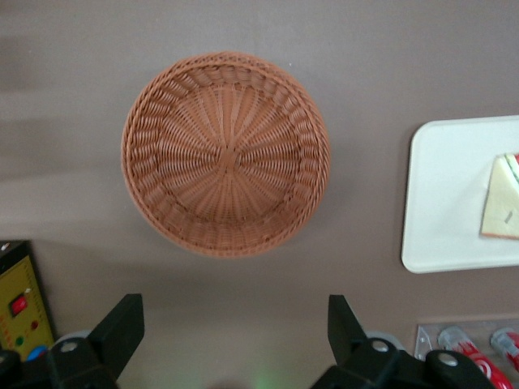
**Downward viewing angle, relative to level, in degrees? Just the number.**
72

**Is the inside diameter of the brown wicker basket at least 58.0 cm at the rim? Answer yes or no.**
no

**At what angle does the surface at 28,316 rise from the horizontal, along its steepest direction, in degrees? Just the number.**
90

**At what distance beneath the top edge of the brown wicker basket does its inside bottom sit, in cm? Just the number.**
4.5

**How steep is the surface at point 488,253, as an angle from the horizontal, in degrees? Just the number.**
1

